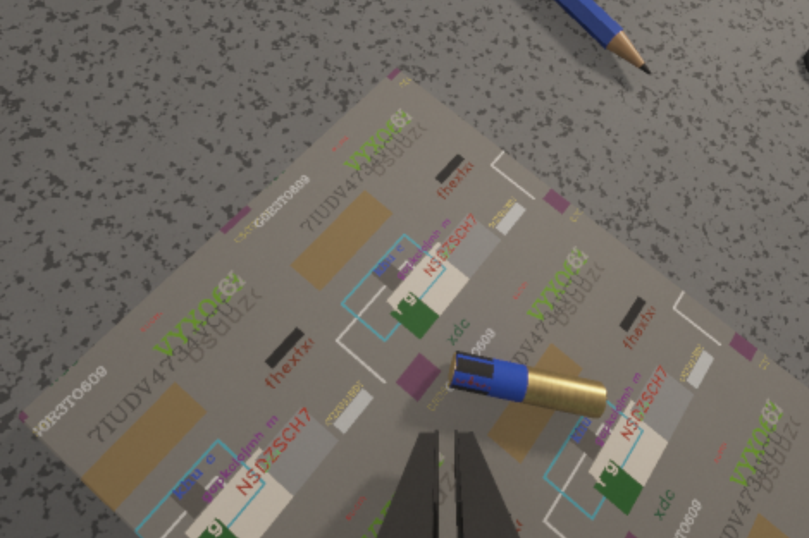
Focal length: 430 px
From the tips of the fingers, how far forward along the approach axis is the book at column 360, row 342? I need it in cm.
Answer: 2 cm.
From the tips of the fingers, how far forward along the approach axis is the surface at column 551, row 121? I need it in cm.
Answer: 9 cm.
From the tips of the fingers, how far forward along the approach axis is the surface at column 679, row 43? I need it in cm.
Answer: 12 cm.
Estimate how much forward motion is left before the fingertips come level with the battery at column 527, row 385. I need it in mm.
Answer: 8 mm.
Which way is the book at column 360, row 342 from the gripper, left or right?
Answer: Left.
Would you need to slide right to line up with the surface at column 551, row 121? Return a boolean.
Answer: True
